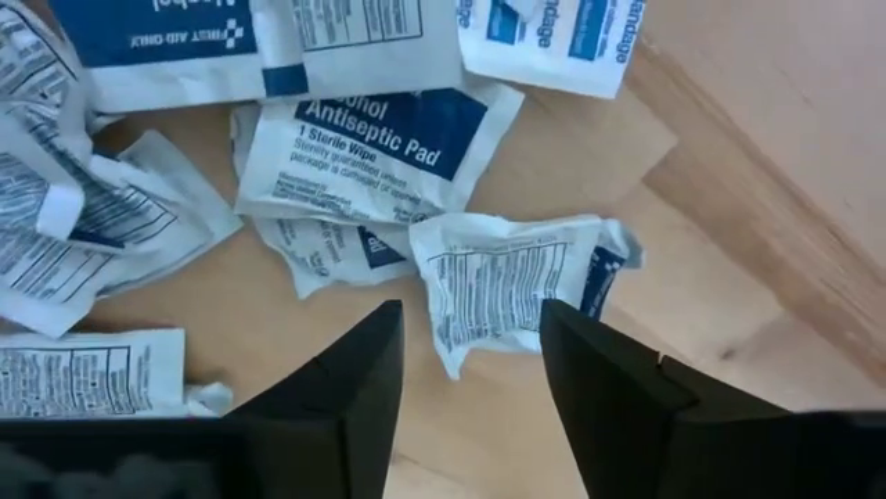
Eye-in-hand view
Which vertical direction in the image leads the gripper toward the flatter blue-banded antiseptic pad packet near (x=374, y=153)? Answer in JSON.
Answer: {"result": "up"}
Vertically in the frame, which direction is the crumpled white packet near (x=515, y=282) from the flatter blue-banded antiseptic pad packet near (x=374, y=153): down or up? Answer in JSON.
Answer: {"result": "down"}
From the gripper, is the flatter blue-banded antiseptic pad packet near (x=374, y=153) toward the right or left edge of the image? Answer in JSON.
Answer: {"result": "left"}
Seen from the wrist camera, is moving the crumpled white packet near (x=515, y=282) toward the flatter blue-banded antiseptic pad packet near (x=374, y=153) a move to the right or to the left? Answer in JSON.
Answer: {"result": "left"}
